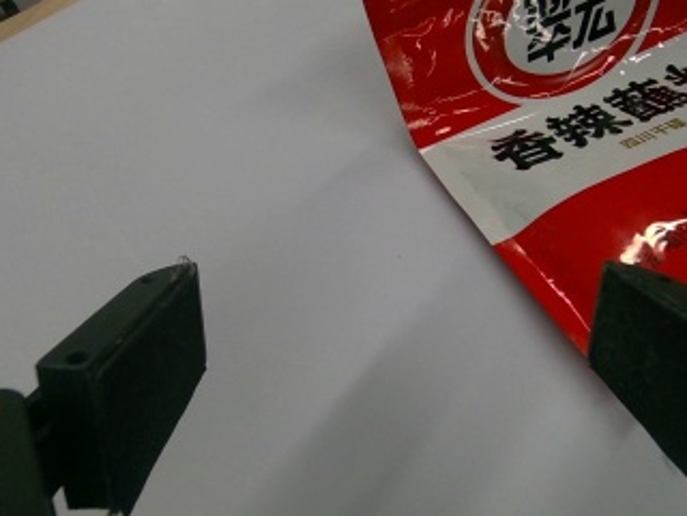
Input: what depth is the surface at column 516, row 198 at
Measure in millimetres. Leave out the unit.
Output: 182
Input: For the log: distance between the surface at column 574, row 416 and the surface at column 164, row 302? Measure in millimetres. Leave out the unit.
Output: 124
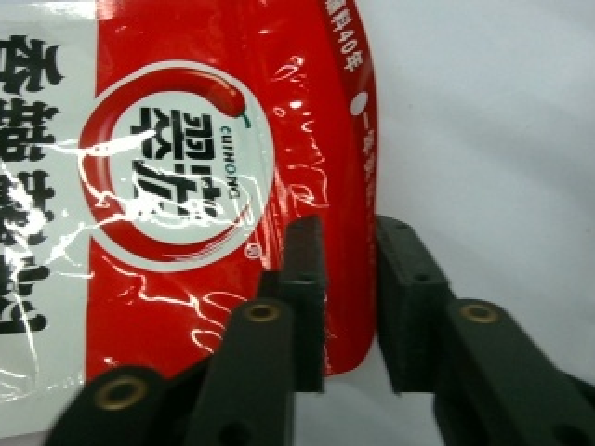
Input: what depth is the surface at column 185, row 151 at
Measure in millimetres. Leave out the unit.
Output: 137
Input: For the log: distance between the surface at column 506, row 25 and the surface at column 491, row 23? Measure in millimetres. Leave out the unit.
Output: 7
